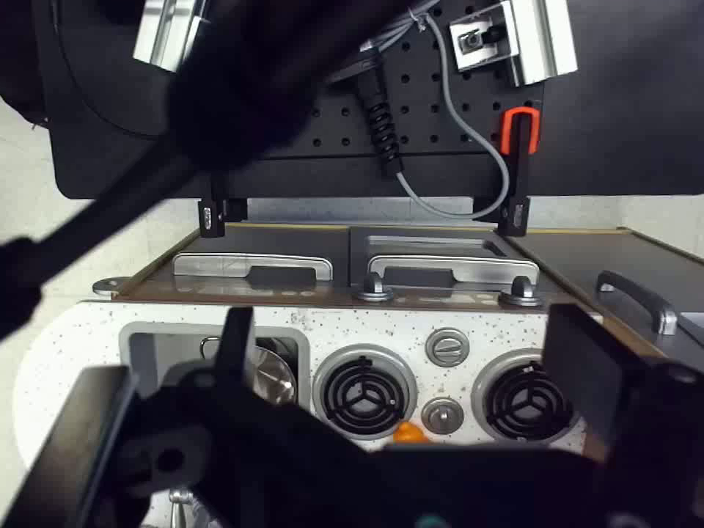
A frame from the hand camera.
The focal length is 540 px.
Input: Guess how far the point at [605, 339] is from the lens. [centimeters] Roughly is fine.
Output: 14 cm
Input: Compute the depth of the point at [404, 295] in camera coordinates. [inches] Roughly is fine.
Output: 28 in
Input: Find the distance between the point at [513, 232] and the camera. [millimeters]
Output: 482 mm
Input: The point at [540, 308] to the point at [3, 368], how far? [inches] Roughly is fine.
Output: 52 in
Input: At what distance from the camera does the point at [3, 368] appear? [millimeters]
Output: 1319 mm
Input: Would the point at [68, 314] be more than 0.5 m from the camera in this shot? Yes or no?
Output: yes
